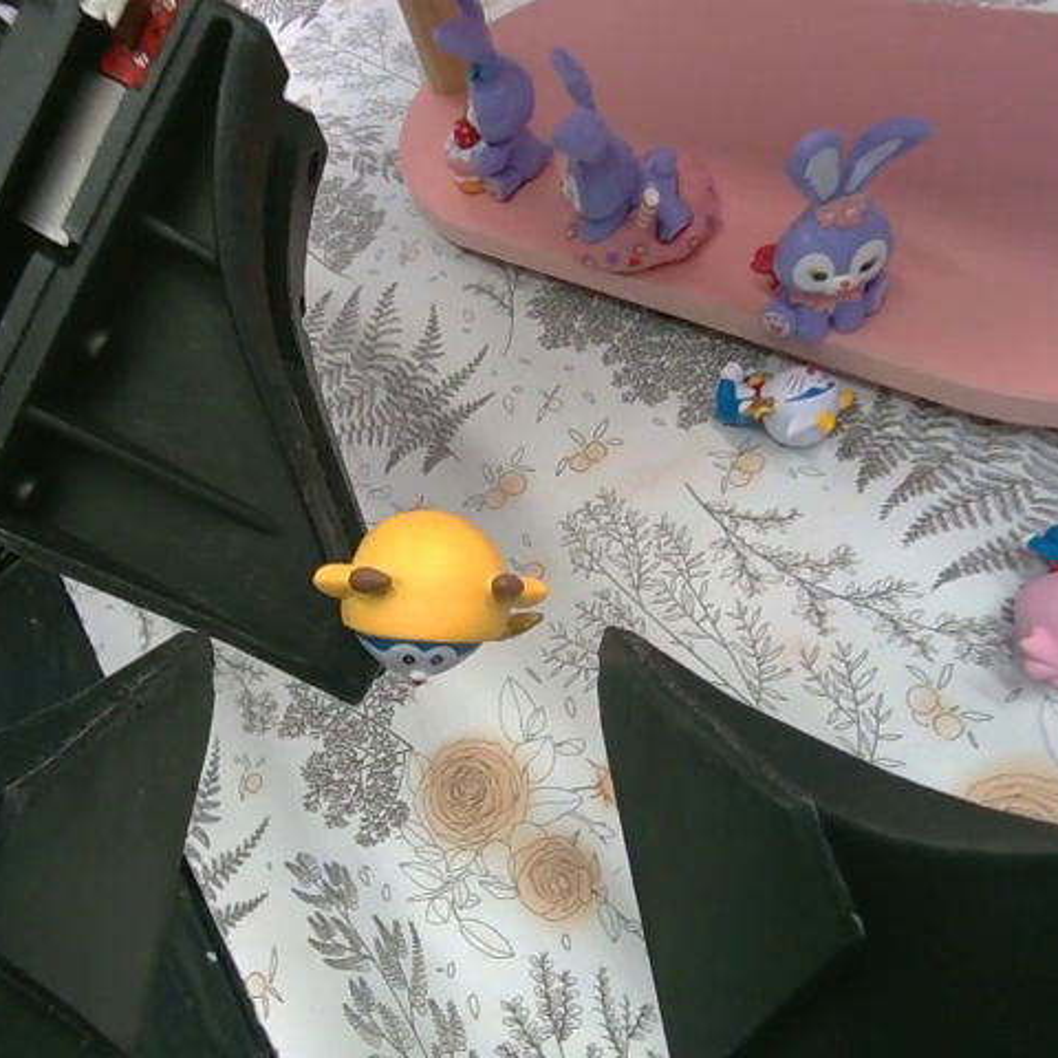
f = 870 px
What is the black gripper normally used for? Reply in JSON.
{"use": "grasping and holding objects"}

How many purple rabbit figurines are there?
There are three purple rabbit figurines.

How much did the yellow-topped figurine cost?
Can't tell from the photo.

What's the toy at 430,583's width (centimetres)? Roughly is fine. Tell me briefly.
Around 3cm, I'd say.

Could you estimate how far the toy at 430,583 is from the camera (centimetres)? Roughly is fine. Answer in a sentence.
I'd say 14cm.

